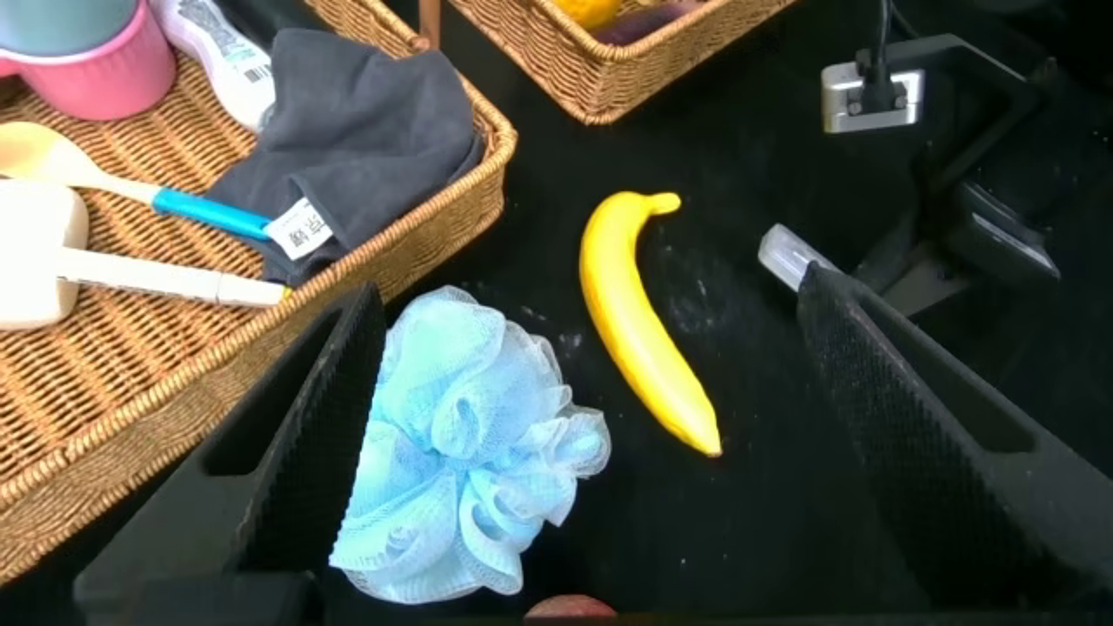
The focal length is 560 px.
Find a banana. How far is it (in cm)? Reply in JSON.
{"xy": [644, 350], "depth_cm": 33.4}
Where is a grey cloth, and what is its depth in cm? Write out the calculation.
Pixel: (369, 139)
Opposite edges: (227, 202), (442, 54)
Apparent size = sqrt((442 - 227)^2 + (202 - 54)^2) = 261 px
Real size: about 16.0 cm
Distance = focal length * real size / apparent size = 560 * 16.0 / 261 = 34.3 cm
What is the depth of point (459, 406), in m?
0.22
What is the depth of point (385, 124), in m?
0.33
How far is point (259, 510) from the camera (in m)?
0.07
